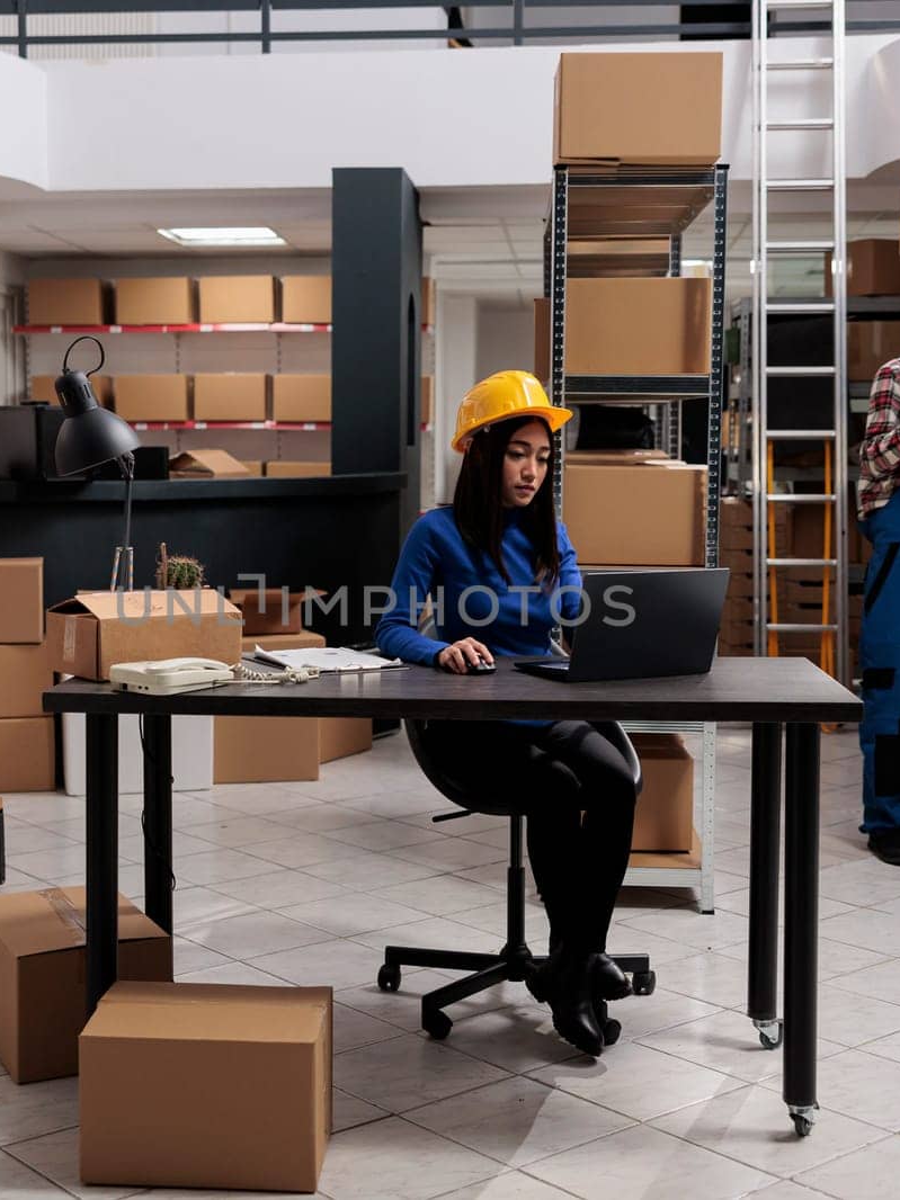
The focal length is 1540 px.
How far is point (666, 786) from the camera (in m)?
4.48
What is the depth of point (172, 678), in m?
2.88
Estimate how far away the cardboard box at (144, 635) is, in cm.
305.3
